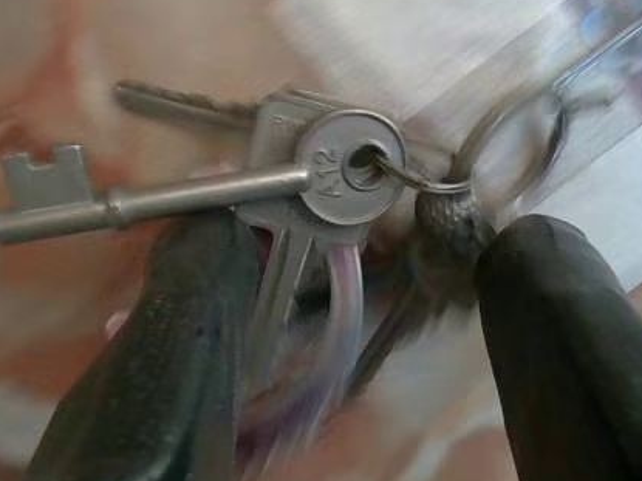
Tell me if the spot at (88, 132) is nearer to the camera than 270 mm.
yes
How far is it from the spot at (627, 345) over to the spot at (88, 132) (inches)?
3.9 in
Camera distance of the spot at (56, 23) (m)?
0.110 m
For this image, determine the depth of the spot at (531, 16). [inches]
4.6 in
